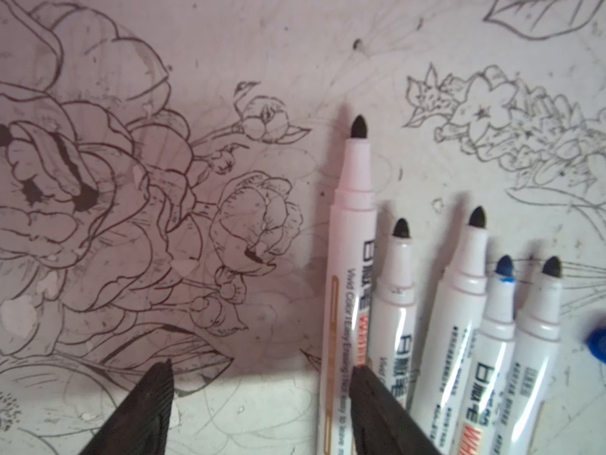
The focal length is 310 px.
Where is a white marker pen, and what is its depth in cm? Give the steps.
Pixel: (354, 213)
Edges: (325, 302), (369, 304)
Span in the image = √((369 − 325)² + (304 − 302)²) = 44 px
Physical span ≈ 1.4 cm
Depth = focal length × physical span / span in the image = 310 × 1.4 / 44 = 9.9 cm
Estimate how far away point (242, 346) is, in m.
0.11
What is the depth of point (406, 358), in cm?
10.2
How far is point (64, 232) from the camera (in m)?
0.10
